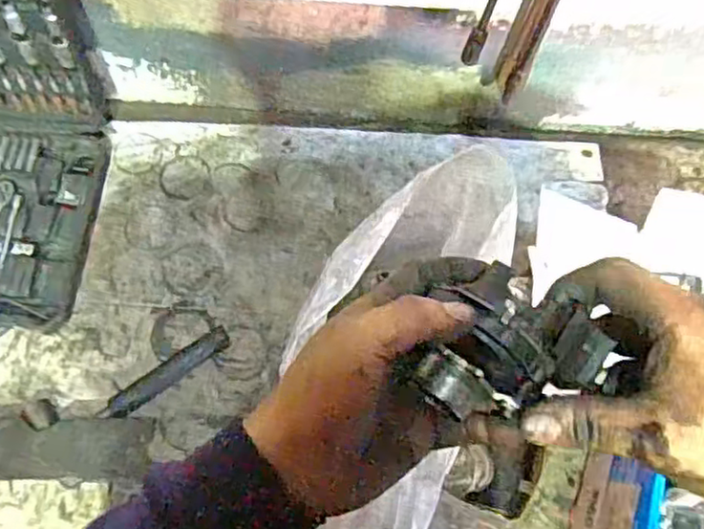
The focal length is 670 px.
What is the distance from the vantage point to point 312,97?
956mm

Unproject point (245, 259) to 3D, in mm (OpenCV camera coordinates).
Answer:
(-144, -8, 873)

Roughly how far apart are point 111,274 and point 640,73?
2.450ft

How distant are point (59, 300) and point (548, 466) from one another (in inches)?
24.80

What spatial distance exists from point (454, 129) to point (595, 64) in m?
0.212

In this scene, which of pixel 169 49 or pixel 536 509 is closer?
pixel 536 509

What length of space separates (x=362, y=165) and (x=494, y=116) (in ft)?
0.693

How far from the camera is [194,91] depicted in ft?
3.118

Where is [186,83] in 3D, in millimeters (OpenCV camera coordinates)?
(-239, -259, 933)

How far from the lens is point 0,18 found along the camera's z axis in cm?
73.5

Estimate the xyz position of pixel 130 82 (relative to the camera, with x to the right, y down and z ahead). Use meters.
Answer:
(-0.321, -0.261, 0.931)

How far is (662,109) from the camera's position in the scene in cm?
98.4

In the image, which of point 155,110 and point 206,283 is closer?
point 206,283

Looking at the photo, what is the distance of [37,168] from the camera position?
0.870 m

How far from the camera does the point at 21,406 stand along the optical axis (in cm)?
79.1

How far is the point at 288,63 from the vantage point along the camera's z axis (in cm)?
90.0

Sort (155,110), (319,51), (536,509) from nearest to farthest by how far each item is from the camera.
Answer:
(536,509)
(319,51)
(155,110)

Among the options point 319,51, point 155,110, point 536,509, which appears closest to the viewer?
point 536,509

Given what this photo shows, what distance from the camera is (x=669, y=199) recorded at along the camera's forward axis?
2.433 ft

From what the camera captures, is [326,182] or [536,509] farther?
[326,182]

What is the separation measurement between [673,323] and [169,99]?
32.36 inches

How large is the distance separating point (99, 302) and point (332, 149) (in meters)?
0.373

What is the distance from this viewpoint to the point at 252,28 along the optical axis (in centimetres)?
83.1
